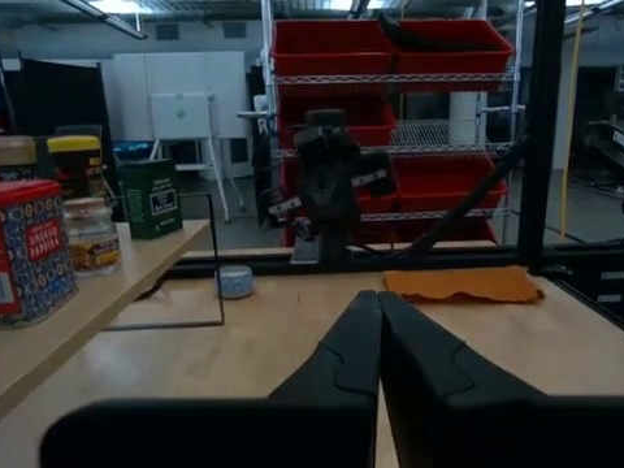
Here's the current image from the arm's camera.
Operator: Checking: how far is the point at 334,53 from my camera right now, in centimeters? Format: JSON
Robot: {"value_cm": 168.4}
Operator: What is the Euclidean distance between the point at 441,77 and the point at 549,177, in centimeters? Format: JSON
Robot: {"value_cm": 126.9}
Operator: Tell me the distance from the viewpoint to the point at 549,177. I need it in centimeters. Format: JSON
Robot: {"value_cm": 70.4}
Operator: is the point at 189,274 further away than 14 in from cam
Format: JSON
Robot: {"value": true}
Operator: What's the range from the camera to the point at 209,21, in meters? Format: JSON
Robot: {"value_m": 4.334}
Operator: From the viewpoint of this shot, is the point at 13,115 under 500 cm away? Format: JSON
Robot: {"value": true}
